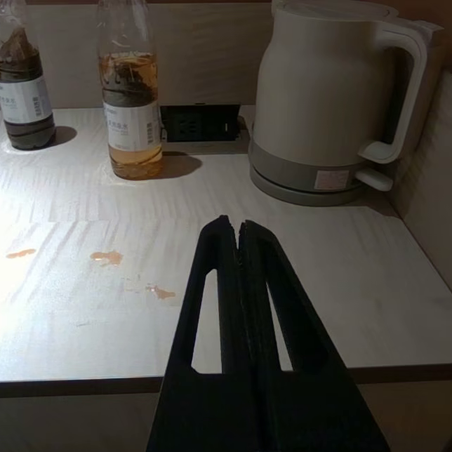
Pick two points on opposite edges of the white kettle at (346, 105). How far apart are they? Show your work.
Real span ≈ 16.5 cm
Edges: (257, 87), (423, 121)
Span in the image = √((423 - 257)² + (121 - 87)²) = 169 px
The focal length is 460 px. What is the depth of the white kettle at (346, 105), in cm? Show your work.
Depth = focal length · real span / span in the image = 460 · 16.5 / 169 = 44.9 cm
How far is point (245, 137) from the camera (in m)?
0.620
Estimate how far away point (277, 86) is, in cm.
44.7
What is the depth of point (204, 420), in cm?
7.5
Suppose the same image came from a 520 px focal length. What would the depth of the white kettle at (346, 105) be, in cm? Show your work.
Depth = focal length · real span / span in the image = 520 · 16.5 / 169 = 50.8 cm
